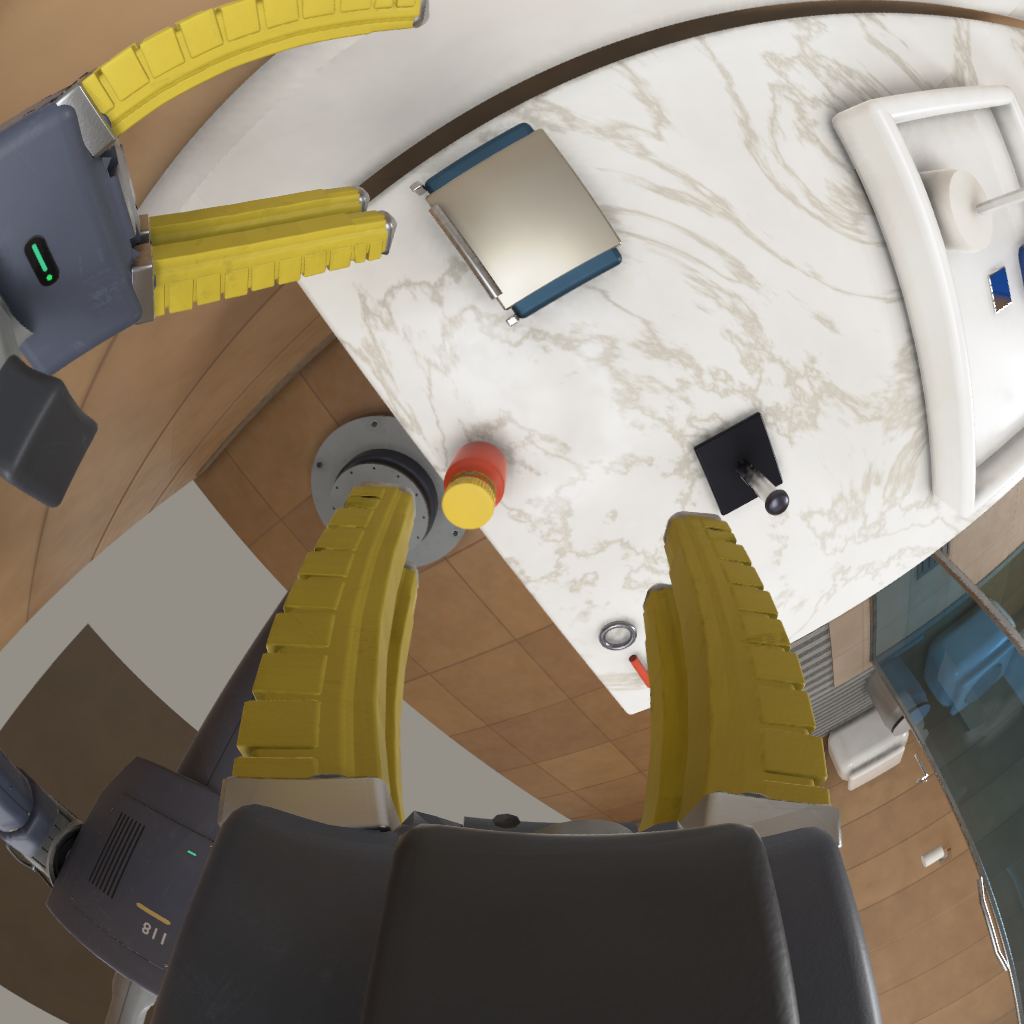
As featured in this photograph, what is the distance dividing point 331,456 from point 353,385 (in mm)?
233

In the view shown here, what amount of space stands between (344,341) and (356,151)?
20.3 centimetres

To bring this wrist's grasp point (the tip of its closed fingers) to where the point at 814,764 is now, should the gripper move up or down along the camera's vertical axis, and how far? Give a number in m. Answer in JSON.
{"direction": "down", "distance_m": 0.027}

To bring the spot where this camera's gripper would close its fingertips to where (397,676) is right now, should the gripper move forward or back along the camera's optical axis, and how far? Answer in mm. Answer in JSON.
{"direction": "back", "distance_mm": 38}

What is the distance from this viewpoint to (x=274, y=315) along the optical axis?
2.069 ft

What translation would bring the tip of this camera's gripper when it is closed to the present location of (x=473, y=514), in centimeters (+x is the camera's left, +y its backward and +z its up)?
(4.4, -25.4, 1.4)

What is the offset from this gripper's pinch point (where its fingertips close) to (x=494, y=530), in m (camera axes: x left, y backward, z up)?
(0.030, -0.375, -0.006)

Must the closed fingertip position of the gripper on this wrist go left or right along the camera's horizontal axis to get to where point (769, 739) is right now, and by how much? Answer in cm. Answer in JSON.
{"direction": "right", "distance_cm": 3.6}

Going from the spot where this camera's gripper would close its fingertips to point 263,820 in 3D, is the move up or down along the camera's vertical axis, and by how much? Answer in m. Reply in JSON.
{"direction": "down", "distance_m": 0.023}

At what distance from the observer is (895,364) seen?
1.237 ft

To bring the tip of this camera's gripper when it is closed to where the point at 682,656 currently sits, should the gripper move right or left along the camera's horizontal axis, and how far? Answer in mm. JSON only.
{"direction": "right", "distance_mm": 42}

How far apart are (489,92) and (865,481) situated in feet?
2.101

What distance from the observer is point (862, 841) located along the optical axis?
4.759 feet

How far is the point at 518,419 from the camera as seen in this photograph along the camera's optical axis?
45.4 cm

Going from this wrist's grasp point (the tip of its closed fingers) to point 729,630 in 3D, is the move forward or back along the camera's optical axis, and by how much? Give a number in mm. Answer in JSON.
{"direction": "back", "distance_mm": 60}

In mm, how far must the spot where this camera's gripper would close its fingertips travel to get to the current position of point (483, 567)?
1365

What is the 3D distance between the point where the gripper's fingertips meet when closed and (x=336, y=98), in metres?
0.326

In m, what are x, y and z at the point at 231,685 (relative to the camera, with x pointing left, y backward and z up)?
(0.464, -0.578, -0.287)

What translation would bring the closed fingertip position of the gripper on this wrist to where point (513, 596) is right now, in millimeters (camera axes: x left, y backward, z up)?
(3, -1403, -288)

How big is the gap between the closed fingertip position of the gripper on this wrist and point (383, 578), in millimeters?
63
